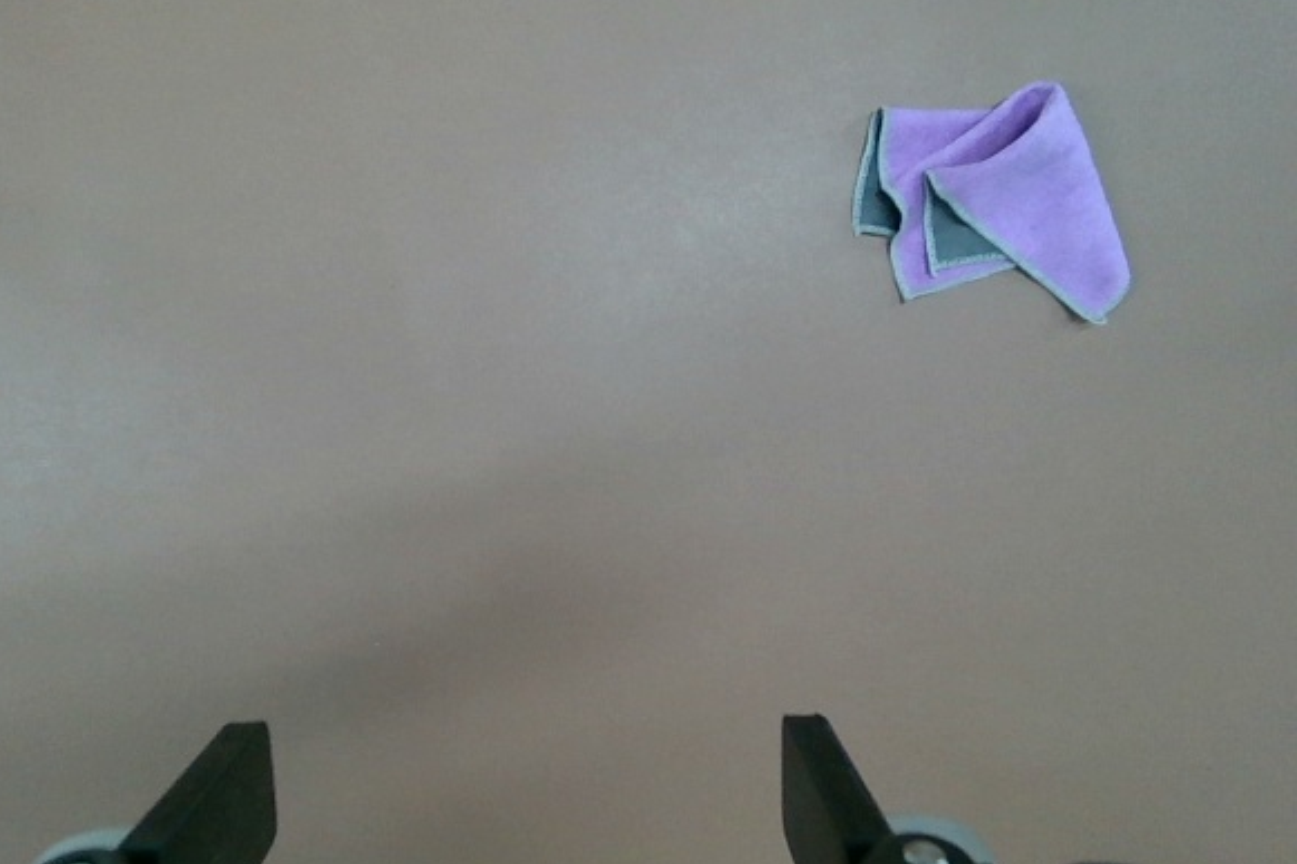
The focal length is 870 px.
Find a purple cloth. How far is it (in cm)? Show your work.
Position in the image: (976, 190)
Edges: (878, 234), (1102, 197)
Size in the image = √((1102 − 878)² + (234 − 197)²) = 227 px
True size ≈ 15.0 cm
Depth = focal length × true size ÷ size in the image = 870 × 15.0 ÷ 227 = 57.5 cm
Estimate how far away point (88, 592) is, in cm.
63.4
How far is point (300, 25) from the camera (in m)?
0.589
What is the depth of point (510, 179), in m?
0.595
